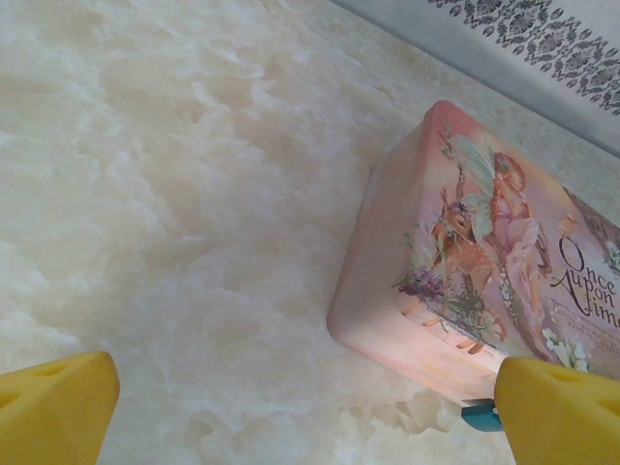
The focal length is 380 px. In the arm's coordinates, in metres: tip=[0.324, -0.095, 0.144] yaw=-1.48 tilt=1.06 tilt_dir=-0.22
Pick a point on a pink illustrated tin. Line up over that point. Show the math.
Pink illustrated tin: pixel (479, 263)
Where the gripper would land: (185, 416)
Error right in the image ≈ 0.134 m
Error up in the image ≈ 0.079 m
Image right, in the arm's axes = (cos(yaw), sin(yaw)) = (cos(-1.48), sin(-1.48)) = (0.091, -0.996)
Image up, in the arm's axes = (-sin(yaw), cos(yaw)) = (0.996, 0.091)
Move = error right × image right + error up × image up = 0.134 × (0.091, -0.996) + 0.079 × (0.996, 0.091) = (0.091, -0.126) m
Goal = tip + move = (0.324, -0.095) + (0.091, -0.126) = (0.415, -0.221) m
Distance to move = √(0.091² + (-0.126)²) = 0.155 m
Lined up before moving (within 0.02 m)? 0.155 ≥ 0.02, so no
